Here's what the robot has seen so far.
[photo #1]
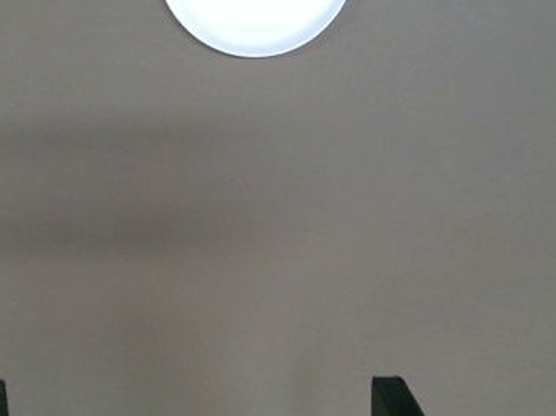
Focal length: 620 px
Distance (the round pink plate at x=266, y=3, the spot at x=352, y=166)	18.0 centimetres
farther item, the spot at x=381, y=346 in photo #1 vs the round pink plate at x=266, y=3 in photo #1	the spot at x=381, y=346 in photo #1
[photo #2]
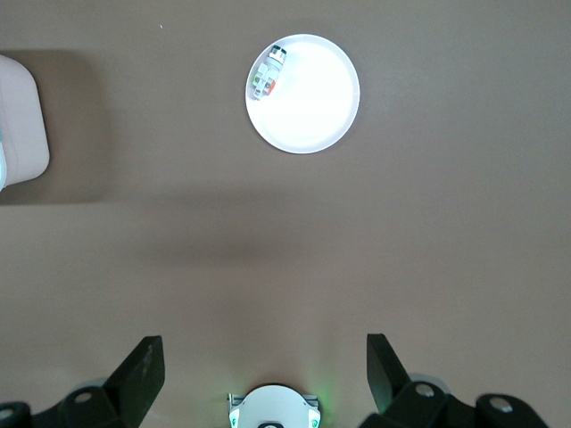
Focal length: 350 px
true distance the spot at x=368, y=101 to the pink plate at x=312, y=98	9.2 centimetres
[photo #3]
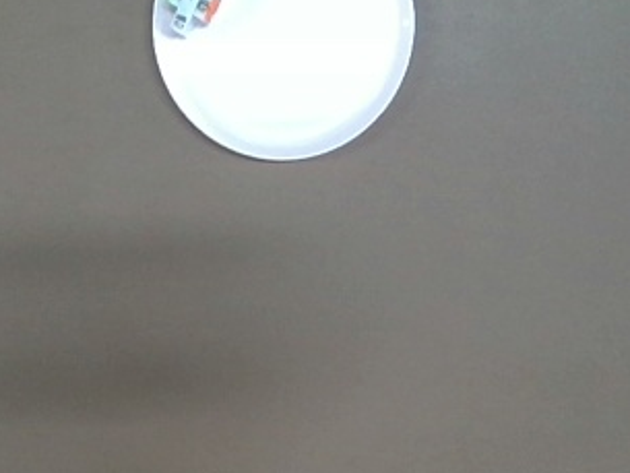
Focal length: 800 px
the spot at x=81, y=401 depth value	62.5 centimetres
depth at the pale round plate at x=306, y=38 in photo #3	58.6 centimetres
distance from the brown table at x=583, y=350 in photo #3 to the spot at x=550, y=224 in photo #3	10.5 centimetres
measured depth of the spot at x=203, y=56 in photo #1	58.2 centimetres
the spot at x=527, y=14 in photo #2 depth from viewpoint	53.2 centimetres
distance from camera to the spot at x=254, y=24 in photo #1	57.3 centimetres
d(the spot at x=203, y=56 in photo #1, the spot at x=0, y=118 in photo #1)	21.2 centimetres
